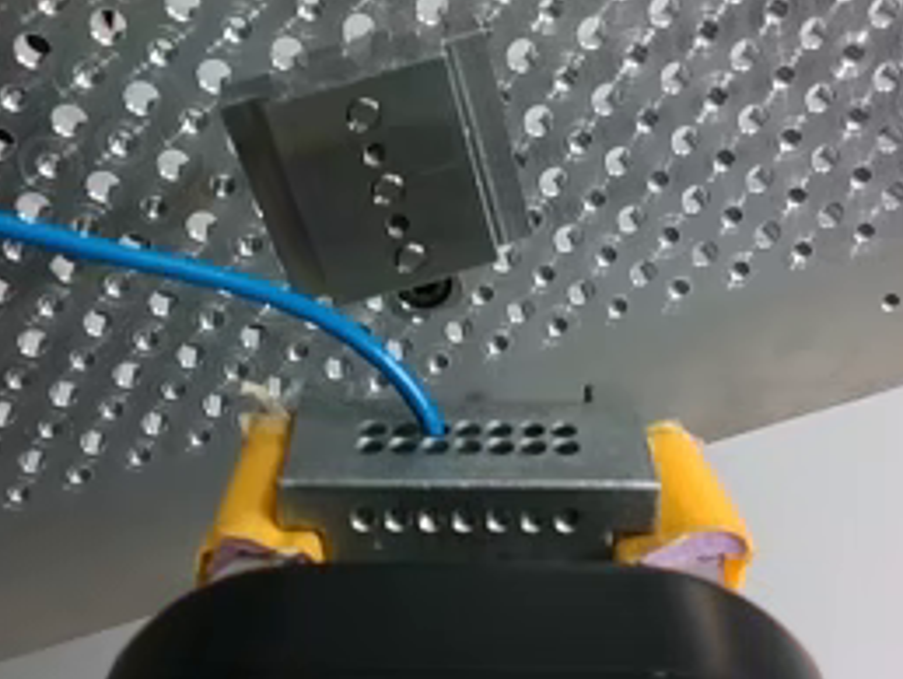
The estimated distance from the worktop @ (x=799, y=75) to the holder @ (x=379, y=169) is 172 mm.
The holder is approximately 43 mm in width.
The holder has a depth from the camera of 175 mm.
